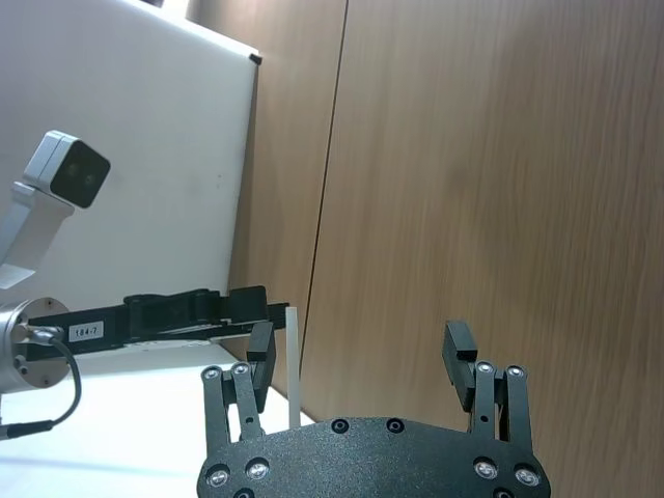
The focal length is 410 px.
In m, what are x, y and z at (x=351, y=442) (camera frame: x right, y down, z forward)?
(0.005, 0.055, 0.115)

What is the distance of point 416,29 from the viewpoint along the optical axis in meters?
0.52

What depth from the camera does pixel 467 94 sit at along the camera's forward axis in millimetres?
437

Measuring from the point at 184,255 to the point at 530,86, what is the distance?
0.80m

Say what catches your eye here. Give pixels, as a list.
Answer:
- straw (293, 363)

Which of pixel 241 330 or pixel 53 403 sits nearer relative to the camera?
pixel 241 330

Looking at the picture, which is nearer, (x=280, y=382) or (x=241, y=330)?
(x=241, y=330)

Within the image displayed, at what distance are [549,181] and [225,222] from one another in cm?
78.3

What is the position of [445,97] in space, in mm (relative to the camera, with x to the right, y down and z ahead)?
(127, -174, 463)

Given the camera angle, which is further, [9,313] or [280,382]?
[280,382]

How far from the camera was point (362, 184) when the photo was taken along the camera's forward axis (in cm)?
57.8

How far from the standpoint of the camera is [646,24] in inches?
11.87

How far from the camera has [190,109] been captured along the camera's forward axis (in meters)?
0.92

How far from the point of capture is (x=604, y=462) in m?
0.30

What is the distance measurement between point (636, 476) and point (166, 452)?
1.628ft

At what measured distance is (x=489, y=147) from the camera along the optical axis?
407mm

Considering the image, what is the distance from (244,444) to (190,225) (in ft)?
2.94

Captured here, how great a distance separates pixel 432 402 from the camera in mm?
434
